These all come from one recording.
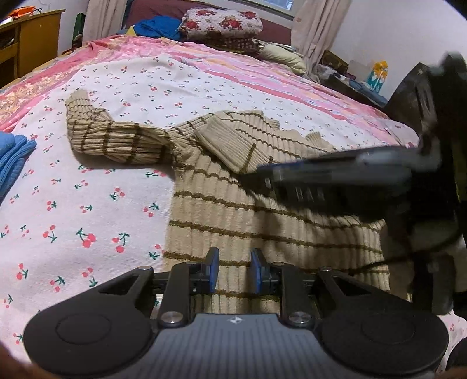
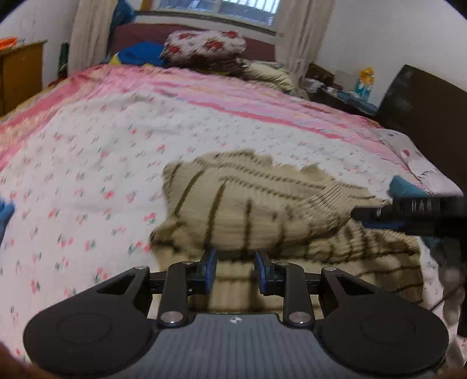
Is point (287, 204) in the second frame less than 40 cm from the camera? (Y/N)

Y

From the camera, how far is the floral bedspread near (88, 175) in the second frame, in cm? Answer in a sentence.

The camera is separated from the floral bedspread near (88, 175) in the second frame by 23 cm.

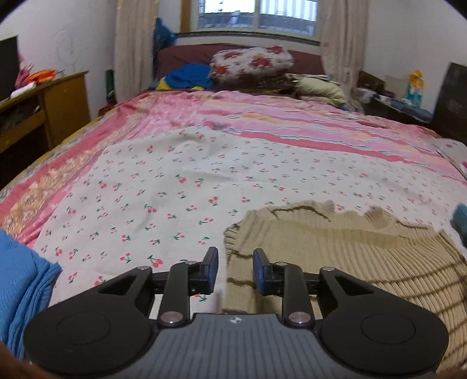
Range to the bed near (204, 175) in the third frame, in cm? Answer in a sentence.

The depth at the bed near (204, 175) in the third frame is 36 cm.

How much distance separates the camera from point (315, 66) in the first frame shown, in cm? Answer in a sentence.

In camera coordinates, point (315, 66) in the first frame shown has a depth of 178 cm.

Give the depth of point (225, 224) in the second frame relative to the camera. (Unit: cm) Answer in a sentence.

Seen from the camera, point (225, 224) in the second frame lies at a depth of 19 cm.

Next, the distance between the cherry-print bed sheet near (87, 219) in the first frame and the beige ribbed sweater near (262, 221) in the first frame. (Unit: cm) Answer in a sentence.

The actual distance between the cherry-print bed sheet near (87, 219) in the first frame and the beige ribbed sweater near (262, 221) in the first frame is close to 16 cm.

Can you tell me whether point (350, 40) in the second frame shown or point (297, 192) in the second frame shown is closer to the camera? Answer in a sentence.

Between point (350, 40) in the second frame shown and point (297, 192) in the second frame shown, the lens is nearest to point (297, 192) in the second frame shown.

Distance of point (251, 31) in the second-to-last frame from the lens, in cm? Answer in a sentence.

Point (251, 31) in the second-to-last frame is at a depth of 168 cm.

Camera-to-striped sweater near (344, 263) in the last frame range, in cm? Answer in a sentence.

The camera is separated from the striped sweater near (344, 263) in the last frame by 20 cm.

